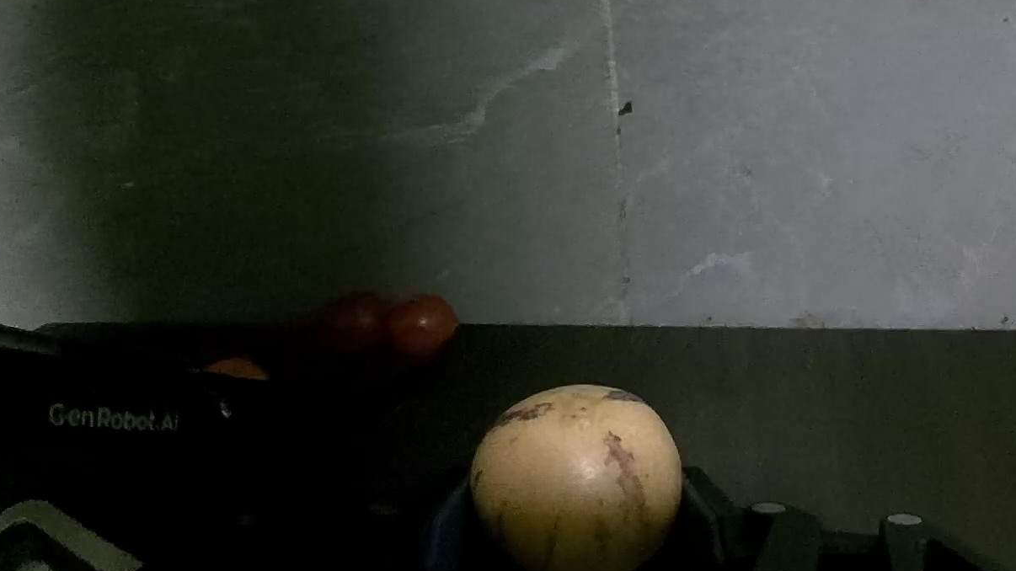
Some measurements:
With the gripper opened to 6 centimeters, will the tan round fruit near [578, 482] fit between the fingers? yes
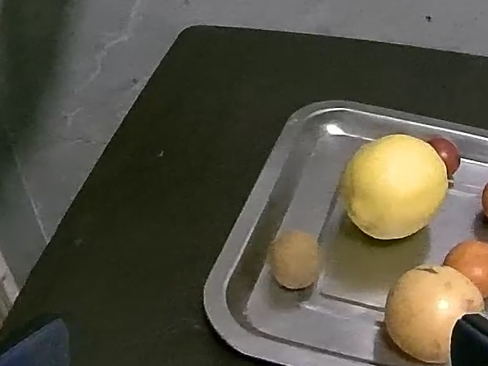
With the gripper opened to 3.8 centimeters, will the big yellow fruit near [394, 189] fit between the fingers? no
